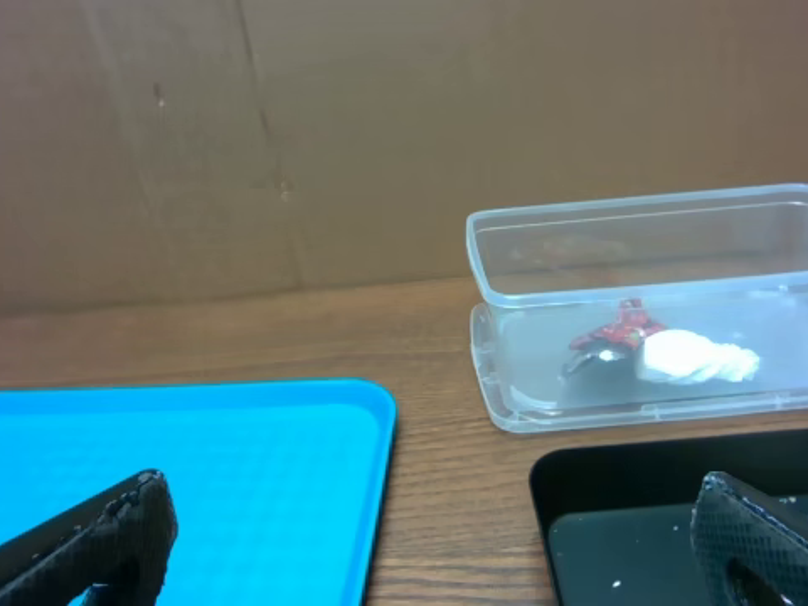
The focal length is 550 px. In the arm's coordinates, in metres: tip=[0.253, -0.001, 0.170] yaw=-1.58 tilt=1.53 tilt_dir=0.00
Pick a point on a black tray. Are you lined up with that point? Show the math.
Black tray: at (613, 490)
Where the gripper would land, going straight down: below the picture
Gap right in the picture ≈ 0.087 m
Gap up in the picture ≈ 0.159 m
Picture right, in the arm's axes = (cos(yaw), sin(yaw)) = (cos(-1.58), sin(-1.58)) = (-0.009, -1.000)
Picture up, in the arm's axes = (-sin(yaw), cos(yaw)) = (1.000, -0.009)
Move = gap right × picture right + gap up × picture up = 0.087 × (-0.009, -1.000) + 0.159 × (1.000, -0.009) = (0.158, -0.088) m
New position = tip + move = (0.253, -0.001) + (0.158, -0.088) = (0.411, -0.089) m
Length of the move = √(0.158² + (-0.088)²) = 0.181 m
Lined up (within 0.02 m)? 0.181 ≥ 0.02, so no
